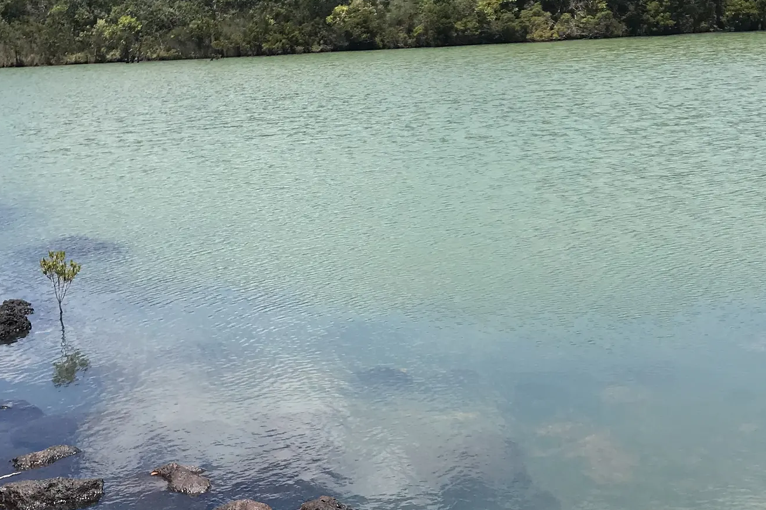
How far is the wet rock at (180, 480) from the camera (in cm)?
546.9
